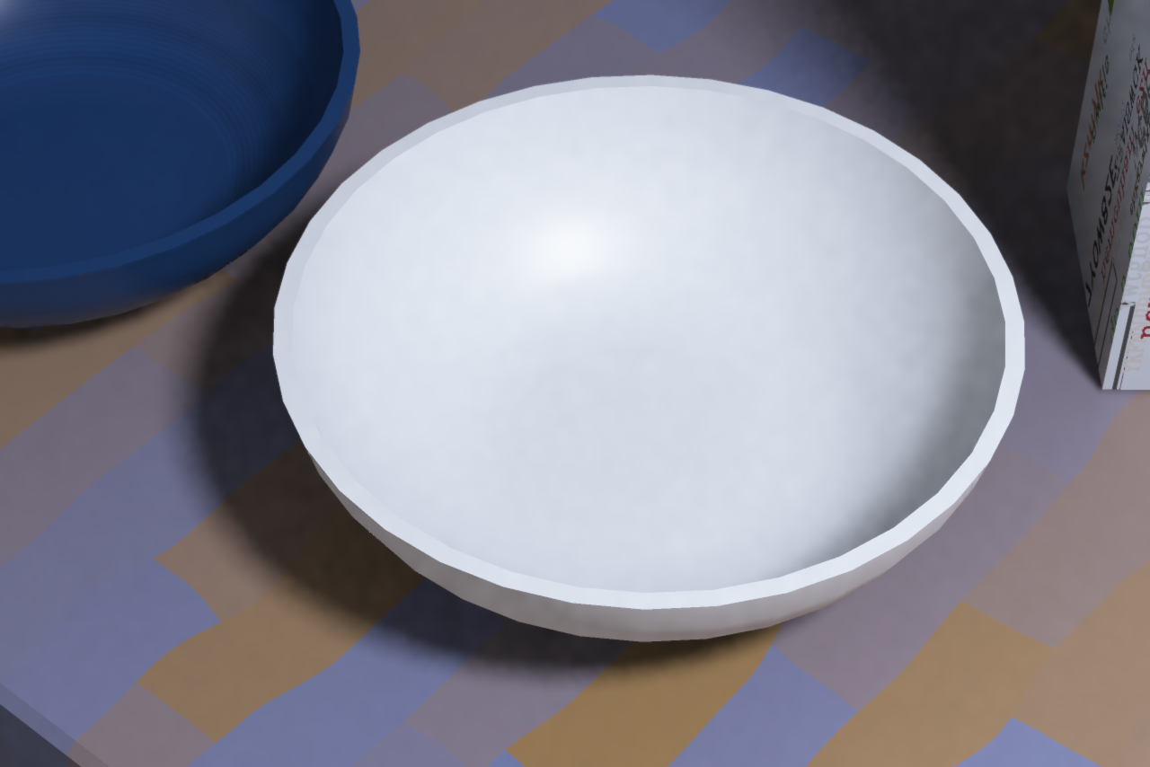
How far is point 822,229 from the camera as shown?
43.7 centimetres

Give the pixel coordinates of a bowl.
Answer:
(649, 354)

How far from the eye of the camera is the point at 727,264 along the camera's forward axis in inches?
17.47

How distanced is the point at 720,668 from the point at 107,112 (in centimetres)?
17.2

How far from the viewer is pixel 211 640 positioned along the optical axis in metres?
0.399

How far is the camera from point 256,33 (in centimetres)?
48.1

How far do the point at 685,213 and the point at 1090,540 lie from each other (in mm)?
92

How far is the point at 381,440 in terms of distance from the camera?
16.21 inches

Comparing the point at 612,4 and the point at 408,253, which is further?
the point at 612,4

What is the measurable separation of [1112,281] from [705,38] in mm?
113

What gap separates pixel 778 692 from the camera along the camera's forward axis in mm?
392

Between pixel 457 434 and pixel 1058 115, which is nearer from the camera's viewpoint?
pixel 457 434

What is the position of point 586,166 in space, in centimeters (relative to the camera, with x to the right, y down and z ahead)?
(0.2, -3.8, 44.4)

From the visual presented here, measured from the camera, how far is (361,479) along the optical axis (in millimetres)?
397

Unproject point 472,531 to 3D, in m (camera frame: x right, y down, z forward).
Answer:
(-0.017, 0.024, 0.407)

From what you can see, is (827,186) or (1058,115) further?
(1058,115)

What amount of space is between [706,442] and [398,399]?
0.052 m

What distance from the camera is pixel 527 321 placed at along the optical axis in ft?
1.444
